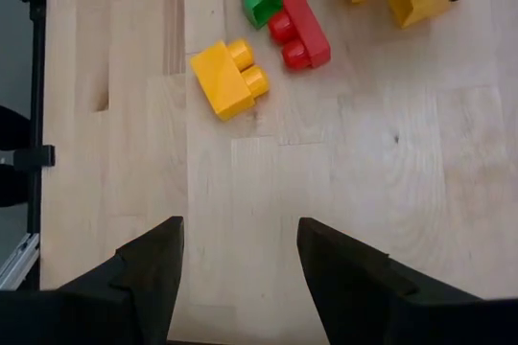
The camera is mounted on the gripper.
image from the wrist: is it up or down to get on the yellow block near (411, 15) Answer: Up in the wrist-cam view.
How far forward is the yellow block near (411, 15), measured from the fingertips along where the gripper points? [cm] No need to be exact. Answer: Close to 20 cm.
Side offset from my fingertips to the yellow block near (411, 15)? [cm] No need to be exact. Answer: Best guess: 16 cm to the right.
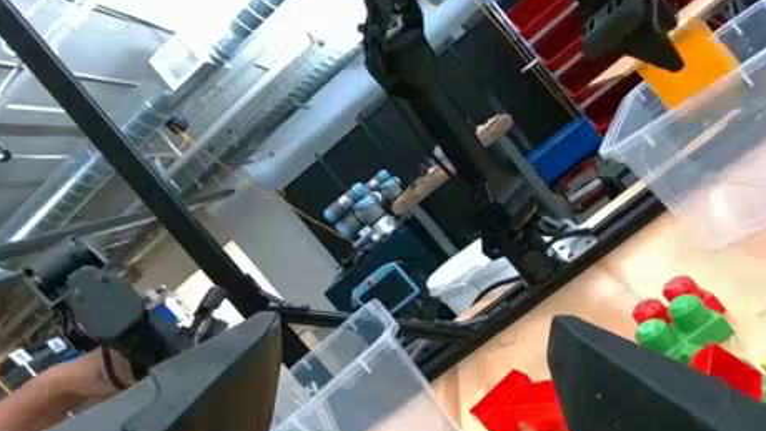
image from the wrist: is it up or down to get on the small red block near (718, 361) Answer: Down in the wrist-cam view.
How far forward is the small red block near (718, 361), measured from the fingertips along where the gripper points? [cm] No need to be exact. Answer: Close to 16 cm.
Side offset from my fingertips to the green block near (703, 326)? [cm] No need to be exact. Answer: Best guess: 25 cm to the right.
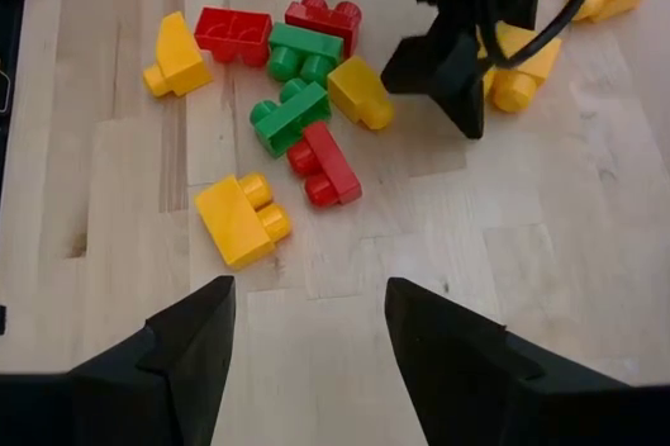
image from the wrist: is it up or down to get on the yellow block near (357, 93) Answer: Up in the wrist-cam view.
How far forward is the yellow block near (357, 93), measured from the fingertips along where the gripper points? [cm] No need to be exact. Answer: Close to 25 cm.
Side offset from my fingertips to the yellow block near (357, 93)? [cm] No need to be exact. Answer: Best guess: 5 cm to the right.
